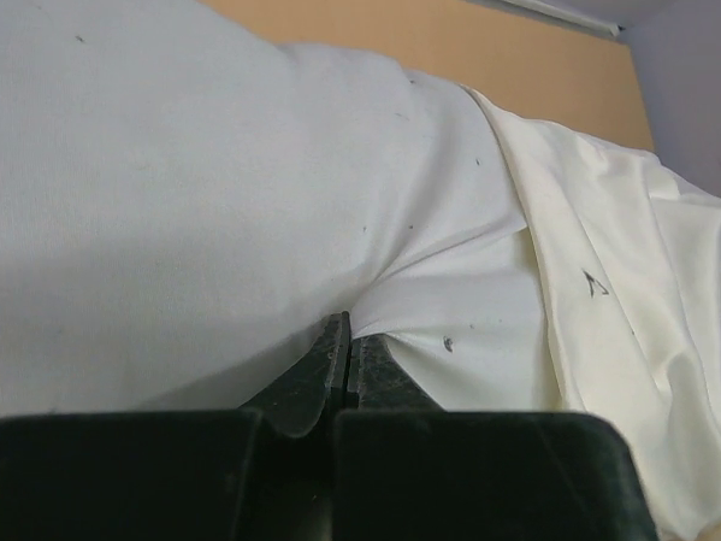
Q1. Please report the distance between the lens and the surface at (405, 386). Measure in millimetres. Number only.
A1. 90

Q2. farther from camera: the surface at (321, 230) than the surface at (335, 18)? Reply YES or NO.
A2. NO

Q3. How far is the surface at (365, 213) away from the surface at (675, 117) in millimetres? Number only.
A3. 759

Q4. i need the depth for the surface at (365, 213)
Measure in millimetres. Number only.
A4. 189

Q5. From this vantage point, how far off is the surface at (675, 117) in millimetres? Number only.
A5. 722

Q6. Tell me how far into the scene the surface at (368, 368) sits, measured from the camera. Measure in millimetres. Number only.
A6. 100

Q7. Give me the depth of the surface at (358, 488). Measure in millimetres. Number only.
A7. 31

